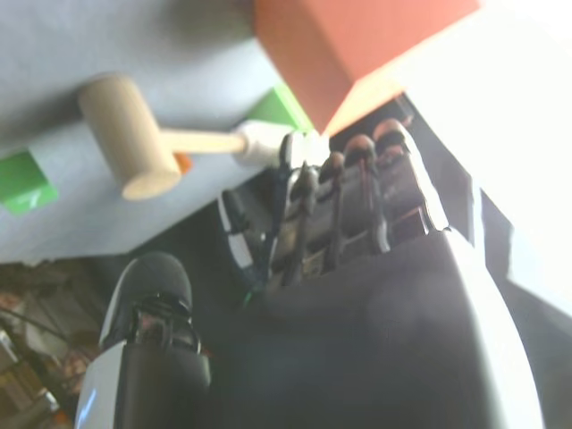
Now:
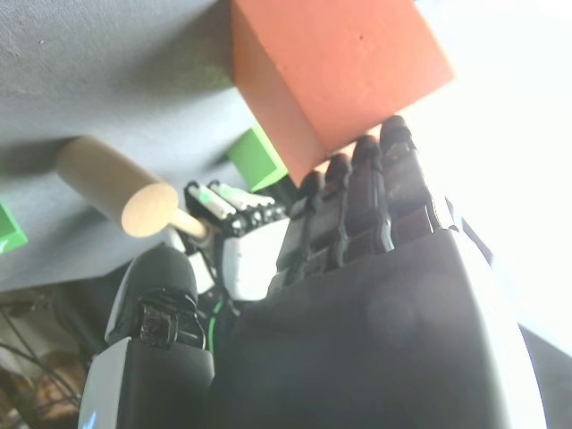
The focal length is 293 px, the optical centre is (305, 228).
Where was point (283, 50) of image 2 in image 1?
out of view
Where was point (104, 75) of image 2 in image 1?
[130, 14]
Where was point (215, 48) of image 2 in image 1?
out of view
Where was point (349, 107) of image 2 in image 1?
[377, 35]
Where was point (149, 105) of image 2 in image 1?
[172, 53]
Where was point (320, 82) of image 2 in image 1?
[347, 11]
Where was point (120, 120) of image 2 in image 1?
[144, 69]
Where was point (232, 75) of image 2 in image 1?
[252, 24]
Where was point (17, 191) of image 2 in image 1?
[47, 145]
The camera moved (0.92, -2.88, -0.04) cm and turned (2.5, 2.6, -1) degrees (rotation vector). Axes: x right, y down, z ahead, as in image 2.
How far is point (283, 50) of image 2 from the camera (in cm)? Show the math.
In image 1: out of view, so can't triangulate
Depth: about 16.5 cm
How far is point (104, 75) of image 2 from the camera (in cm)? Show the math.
In image 1: (130, 14)
Lens distortion: small
Without the rotation = (130, 14) rotated by (-2.5, -2.6, 1) degrees = (121, 24)
Disparity in y = 24 - 75 = -51 px
Pixels from centre = 24 - 228 = -204 px
Depth = (focal length * move down - pixels from centre * move ahead) / disparity = (293 * (-2.88) - (-204) * (-0.04)) / (-51) = (-843.84 - 8.16) / (-51) = -852 / (-51) = 16.7 cm
